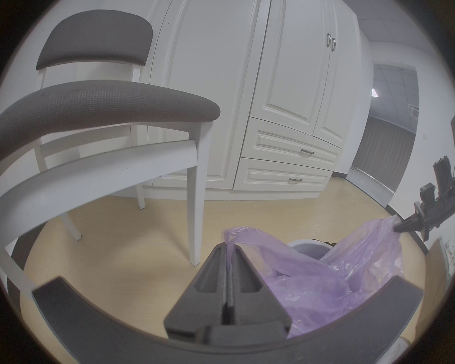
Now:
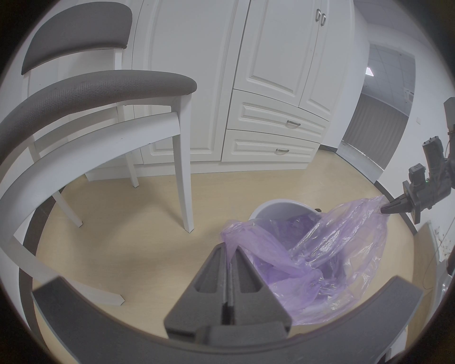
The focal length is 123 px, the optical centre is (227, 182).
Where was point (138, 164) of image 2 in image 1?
[146, 186]
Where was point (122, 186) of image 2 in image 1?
[128, 205]
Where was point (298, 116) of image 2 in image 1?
[311, 144]
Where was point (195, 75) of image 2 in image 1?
[212, 100]
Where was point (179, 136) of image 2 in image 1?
[196, 167]
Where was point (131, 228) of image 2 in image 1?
[132, 252]
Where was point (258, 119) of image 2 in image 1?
[272, 148]
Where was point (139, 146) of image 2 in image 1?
[149, 178]
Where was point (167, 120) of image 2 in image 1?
[184, 149]
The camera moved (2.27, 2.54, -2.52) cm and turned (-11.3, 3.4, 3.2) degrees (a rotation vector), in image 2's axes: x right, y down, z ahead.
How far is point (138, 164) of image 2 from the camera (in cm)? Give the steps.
Match in image 1: (146, 186)
Lens distortion: too large to triangulate
Depth: about 52.9 cm
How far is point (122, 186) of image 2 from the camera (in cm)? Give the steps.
Match in image 1: (128, 205)
Lens distortion: too large to triangulate
Depth: about 50.9 cm
